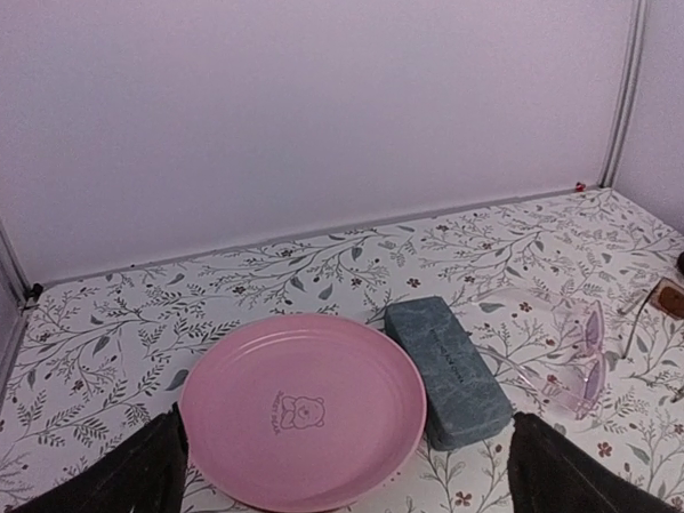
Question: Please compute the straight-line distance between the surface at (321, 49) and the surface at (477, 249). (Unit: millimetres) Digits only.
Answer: 348

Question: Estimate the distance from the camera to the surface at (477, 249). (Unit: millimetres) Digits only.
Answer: 535

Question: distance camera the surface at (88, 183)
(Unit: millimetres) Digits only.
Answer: 436

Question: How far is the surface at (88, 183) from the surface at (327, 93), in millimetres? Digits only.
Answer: 343

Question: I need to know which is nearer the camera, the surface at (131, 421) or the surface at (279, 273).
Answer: surface at (131, 421)

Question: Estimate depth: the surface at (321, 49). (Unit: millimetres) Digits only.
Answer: 451

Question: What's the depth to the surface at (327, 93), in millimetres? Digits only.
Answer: 486

